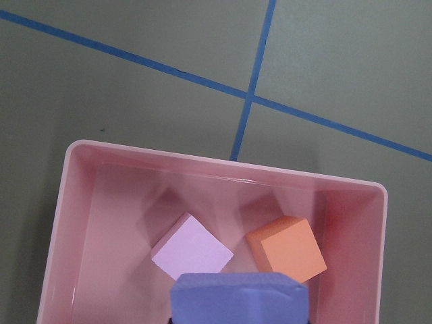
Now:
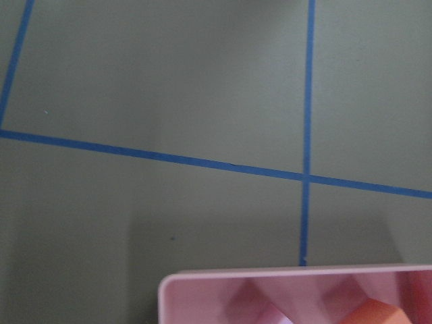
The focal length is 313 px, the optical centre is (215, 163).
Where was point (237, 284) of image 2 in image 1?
[162, 183]
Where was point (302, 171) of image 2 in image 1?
[246, 90]
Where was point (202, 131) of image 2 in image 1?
[154, 30]
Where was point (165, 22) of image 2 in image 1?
out of view
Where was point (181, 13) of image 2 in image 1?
out of view
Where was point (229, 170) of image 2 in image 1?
[175, 75]
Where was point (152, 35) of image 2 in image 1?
out of view
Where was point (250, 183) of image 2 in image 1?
[193, 91]
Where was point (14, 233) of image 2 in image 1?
out of view
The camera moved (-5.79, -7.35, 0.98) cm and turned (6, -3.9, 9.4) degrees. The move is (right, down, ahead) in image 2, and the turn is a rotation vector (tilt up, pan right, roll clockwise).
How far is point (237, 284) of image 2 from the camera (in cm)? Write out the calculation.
Match in image 1: (162, 183)
Lens distortion: small
Without the rotation = (162, 183) rotated by (-6, 3.9, -9.4) degrees = (190, 223)
Parallax in y = 223 - 284 = -61 px
Pixels from centre = 223 - 163 = 60 px
Depth = (focal length * move down - pixels from centre * move ahead) / parallax = (313 * (-7.35) - 60 * 0.98) / (-61) = (-2300.55 - 58.8) / (-61) = -2359.35 / (-61) = 38.7 cm
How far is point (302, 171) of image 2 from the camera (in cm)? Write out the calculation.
Match in image 1: (246, 90)
Lens distortion: small
Without the rotation = (246, 90) rotated by (-6, 3.9, -9.4) degrees = (257, 118)
Parallax in y = 118 - 171 = -53 px
Pixels from centre = 118 - 163 = -45 px
Depth = (focal length * move down - pixels from centre * move ahead) / parallax = (313 * (-7.35) - (-45) * 0.98) / (-53) = (-2300.55 - (-44.1)) / (-53) = -2256.45 / (-53) = 42.6 cm
